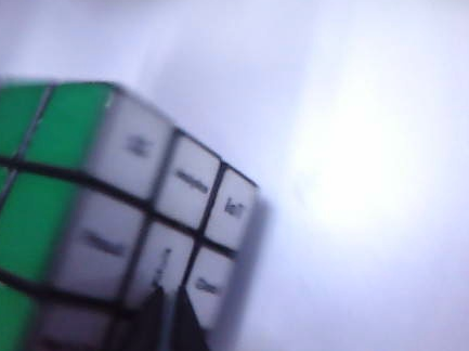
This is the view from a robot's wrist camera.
camera to the cube @ column 61, row 200 distance pls
Options: 17.9 cm | 8.4 cm | 82.5 cm | 38.5 cm
8.4 cm
Check: the cube @ column 61, row 200 lies to the left of the end effector?
Options: No | Yes
Yes
What is the up/down distance the TCP must travel in the tool frame to align with the cube @ column 61, row 200?
Options: 2.4 cm up | 2.4 cm down
2.4 cm up
